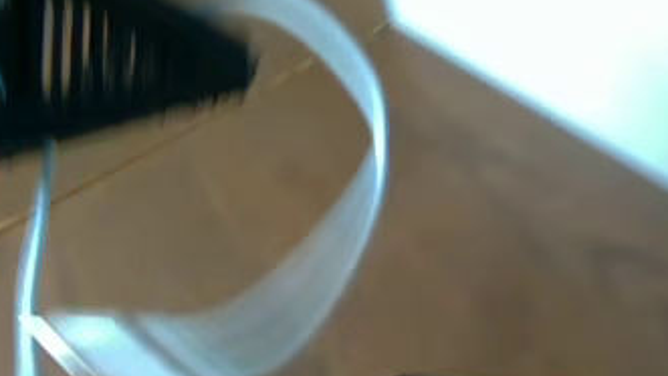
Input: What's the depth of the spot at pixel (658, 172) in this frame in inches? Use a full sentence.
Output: The distance from the camera to the spot at pixel (658, 172) comes out to 23 inches.
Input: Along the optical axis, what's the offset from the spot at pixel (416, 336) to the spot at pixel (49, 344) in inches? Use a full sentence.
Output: From the viewpoint, the spot at pixel (49, 344) is farther than the spot at pixel (416, 336) by approximately 5 inches.
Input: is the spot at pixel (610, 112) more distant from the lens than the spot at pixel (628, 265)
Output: yes
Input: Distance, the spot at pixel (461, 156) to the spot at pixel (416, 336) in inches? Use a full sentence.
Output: Going straight from the spot at pixel (461, 156) to the spot at pixel (416, 336) covers 9 inches.
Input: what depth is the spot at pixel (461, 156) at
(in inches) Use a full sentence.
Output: The camera is separated from the spot at pixel (461, 156) by 28 inches.
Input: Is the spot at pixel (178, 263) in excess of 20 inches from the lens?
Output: yes
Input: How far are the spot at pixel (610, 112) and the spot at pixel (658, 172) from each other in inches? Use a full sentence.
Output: The direct distance between the spot at pixel (610, 112) and the spot at pixel (658, 172) works out to 3 inches.
